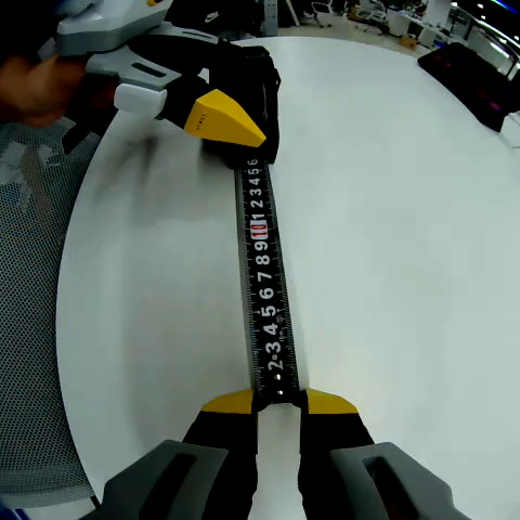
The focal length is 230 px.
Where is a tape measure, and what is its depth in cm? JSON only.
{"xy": [267, 302], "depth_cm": 12.0}
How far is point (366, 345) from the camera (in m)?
0.129
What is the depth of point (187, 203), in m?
0.157
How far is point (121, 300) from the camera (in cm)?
13.9
